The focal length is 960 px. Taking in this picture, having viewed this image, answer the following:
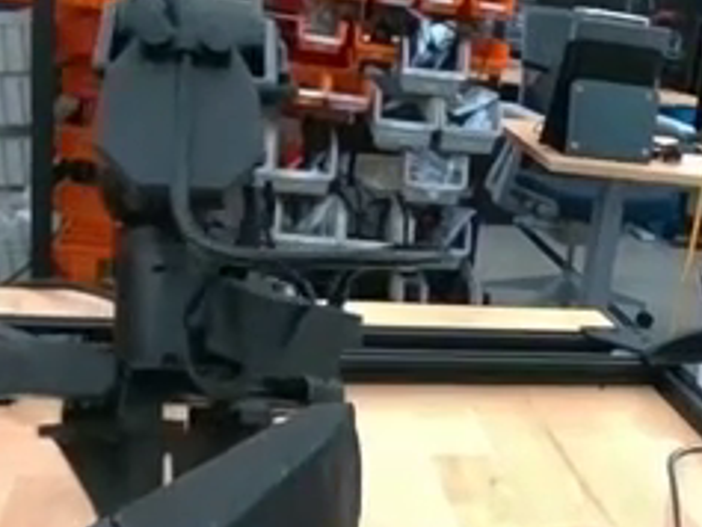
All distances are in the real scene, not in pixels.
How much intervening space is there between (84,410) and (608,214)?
2.295 metres

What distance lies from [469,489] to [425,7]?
179.3cm

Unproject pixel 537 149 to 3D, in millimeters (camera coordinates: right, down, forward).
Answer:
(457, -279, 2305)

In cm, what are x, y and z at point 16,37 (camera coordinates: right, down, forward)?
(-83.6, -58.6, 272.8)

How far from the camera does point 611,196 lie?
2.538 metres

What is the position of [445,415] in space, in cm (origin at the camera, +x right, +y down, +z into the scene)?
(6.8, 10.7, 67.1)

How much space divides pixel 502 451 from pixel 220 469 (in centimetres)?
55.7

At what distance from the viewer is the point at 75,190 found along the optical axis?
2737mm

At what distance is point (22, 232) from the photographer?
2.906 metres

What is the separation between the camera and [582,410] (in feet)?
2.275

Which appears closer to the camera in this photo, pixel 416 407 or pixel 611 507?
pixel 611 507

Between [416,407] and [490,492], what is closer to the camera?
[490,492]

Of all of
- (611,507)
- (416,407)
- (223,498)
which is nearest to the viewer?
(223,498)

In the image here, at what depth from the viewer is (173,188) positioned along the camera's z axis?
0.383 meters

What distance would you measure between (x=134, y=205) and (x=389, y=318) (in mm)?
444

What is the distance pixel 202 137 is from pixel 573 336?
47.8cm

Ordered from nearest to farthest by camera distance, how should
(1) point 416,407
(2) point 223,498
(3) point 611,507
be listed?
(2) point 223,498, (3) point 611,507, (1) point 416,407

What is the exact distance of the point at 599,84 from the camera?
2223 mm

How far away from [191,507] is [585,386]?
27.09 inches

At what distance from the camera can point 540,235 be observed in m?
3.414

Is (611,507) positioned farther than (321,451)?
Yes

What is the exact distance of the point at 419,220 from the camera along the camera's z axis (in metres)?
2.345

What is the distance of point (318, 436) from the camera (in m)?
0.097
